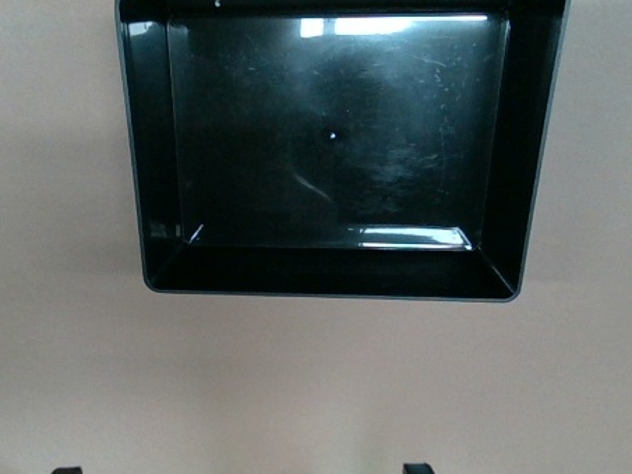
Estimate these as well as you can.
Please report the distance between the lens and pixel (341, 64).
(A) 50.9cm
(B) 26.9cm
(A) 50.9cm
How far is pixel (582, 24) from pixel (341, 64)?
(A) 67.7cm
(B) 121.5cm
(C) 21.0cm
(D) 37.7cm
(C) 21.0cm
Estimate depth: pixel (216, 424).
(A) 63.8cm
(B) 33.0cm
(A) 63.8cm
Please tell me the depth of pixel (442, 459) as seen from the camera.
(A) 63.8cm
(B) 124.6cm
(A) 63.8cm
